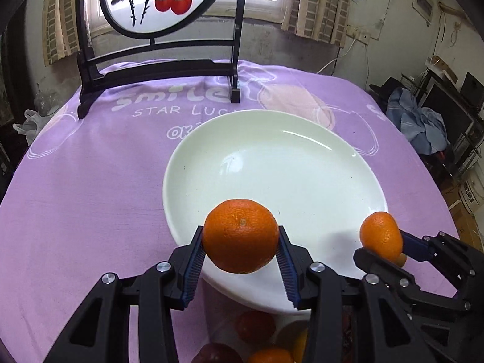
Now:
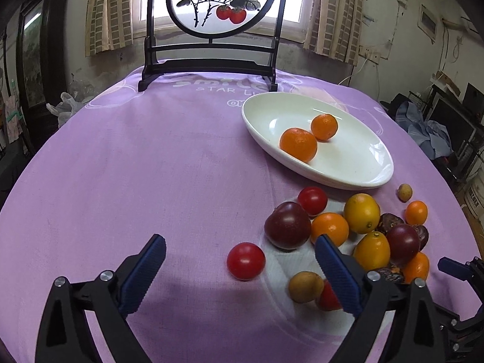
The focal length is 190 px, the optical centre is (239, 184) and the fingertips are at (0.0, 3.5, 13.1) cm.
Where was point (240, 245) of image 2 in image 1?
out of view
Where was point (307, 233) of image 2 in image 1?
out of view
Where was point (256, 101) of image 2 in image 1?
[198, 136]
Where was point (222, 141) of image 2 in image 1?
[149, 219]
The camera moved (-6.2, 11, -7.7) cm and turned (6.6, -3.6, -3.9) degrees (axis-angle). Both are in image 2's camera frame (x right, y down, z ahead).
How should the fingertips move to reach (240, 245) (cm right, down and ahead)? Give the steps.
Same point in image 1: out of view, so can't triangulate
Depth ~ 13.3 cm
Right of the camera = (x - centre x) * depth / focal length = (240 - 239) * 13.3 / 190 = 0.1 cm
Down from the camera = (y - centre y) * depth / focal length = (245 - 184) * 13.3 / 190 = 4.3 cm
From the fingertips = (right, down, depth) - fingertips = (0.1, 4.3, 13.3) - (0.0, 3.5, 13.1) = (0.1, 0.8, 0.2) cm
Would closing now pinch that exact spot? yes
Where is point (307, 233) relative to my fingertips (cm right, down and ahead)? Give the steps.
Same point in image 1: out of view, so can't triangulate
Depth ~ 14.3 cm
Right of the camera ~ 5.5 cm
Down from the camera ~ 4.0 cm
From the fingertips = (right, down, depth) - fingertips = (5.5, 4.0, 14.3) - (0.0, 3.5, 13.1) = (5.5, 0.5, 1.2) cm
Would closing now pinch that exact spot? no
